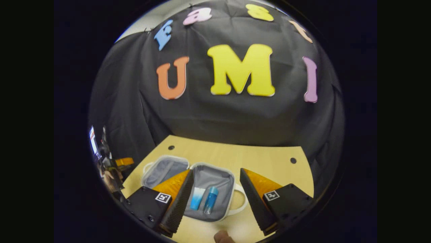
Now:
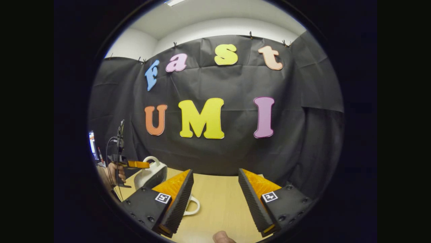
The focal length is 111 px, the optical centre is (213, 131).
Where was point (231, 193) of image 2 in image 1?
[281, 168]
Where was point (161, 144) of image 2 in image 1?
[182, 110]
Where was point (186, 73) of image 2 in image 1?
[214, 21]
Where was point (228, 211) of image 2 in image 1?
hidden
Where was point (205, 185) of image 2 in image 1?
[246, 160]
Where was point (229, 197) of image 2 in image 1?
[280, 175]
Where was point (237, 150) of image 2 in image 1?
[287, 112]
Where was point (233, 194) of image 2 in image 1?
[283, 170]
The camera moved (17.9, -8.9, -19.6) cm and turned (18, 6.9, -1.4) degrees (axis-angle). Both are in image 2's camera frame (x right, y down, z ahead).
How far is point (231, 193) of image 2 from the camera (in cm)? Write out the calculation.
Match in image 1: (281, 168)
Lens distortion: too large to triangulate
Depth ≈ 61.8 cm
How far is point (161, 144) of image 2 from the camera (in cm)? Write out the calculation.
Match in image 1: (182, 110)
Lens distortion: small
Without the rotation = (182, 110) rotated by (-18, -6.9, 1.4) degrees = (167, 144)
Disparity in x = 167 - 161 = 6 px, too small to triangulate
Depth ≈ 94.7 cm
